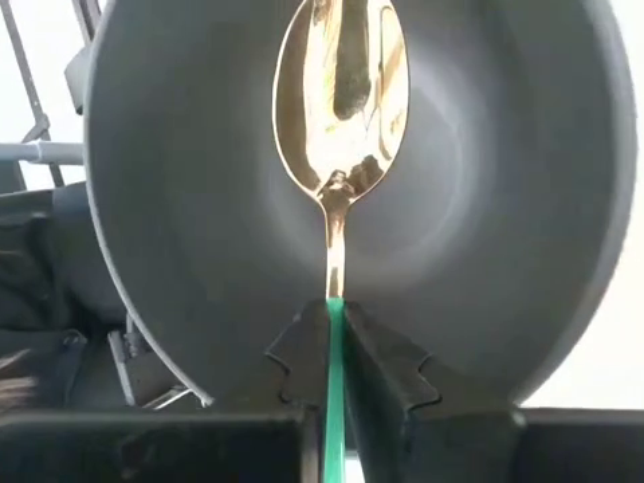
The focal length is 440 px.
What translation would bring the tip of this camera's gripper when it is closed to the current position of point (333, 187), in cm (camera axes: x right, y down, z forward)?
(0.0, -3.3, 0.3)

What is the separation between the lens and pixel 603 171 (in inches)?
3.59

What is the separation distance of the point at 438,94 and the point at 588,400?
11.1 cm

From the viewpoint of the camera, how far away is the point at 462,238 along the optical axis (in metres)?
0.134

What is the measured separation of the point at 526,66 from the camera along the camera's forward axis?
0.106 m

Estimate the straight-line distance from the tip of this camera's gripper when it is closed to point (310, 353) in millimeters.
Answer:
35

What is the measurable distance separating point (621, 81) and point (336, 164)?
0.196 feet

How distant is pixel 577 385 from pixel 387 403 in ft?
0.370

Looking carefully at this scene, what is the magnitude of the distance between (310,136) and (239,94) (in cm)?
4.9

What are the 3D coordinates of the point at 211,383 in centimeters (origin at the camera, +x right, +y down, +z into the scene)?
(-3.4, 4.3, 13.1)

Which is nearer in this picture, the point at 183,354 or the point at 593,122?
the point at 593,122

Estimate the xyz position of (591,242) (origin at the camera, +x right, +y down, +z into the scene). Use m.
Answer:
(0.055, 0.000, 0.093)

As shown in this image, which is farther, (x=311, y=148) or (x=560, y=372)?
(x=560, y=372)

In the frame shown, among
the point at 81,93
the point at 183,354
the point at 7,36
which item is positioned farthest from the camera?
the point at 7,36

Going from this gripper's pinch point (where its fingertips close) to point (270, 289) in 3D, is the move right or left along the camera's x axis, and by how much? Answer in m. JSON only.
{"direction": "left", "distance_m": 0.022}

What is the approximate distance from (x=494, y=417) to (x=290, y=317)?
4.54 inches

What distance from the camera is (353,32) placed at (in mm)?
105

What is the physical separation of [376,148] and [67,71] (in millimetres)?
208

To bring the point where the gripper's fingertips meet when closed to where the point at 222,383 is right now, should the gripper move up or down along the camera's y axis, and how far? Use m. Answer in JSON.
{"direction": "down", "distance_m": 0.024}

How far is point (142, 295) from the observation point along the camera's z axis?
5.62 inches

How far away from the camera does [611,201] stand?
89 mm

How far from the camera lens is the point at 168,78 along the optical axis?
13.5cm

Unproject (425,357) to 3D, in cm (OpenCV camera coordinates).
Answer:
(1.7, 2.0, 7.5)

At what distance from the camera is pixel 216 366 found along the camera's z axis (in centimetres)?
13.6

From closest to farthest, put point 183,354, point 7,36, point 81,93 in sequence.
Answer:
point 183,354, point 81,93, point 7,36

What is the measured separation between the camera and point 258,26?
0.132 meters

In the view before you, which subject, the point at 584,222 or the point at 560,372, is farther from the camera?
the point at 560,372
